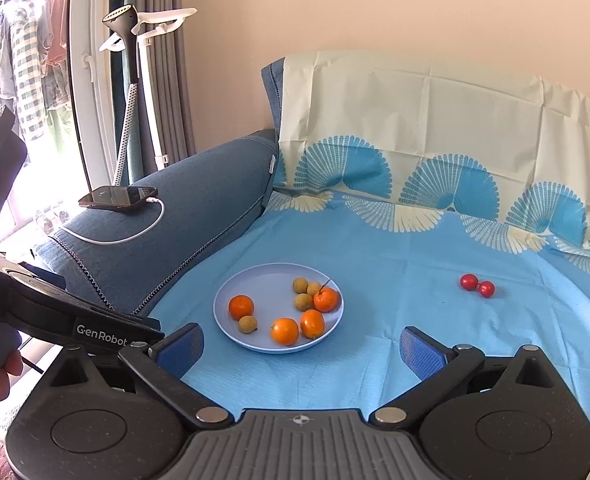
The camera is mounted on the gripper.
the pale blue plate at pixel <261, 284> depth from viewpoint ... 51 cm.
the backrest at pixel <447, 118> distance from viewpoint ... 65 cm.
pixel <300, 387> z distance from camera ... 35 cm.
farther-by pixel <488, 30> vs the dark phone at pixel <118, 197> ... 11 cm.
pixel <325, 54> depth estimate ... 72 cm.
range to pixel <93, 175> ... 103 cm.
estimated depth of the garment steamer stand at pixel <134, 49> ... 69 cm.
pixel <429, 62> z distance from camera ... 62 cm.
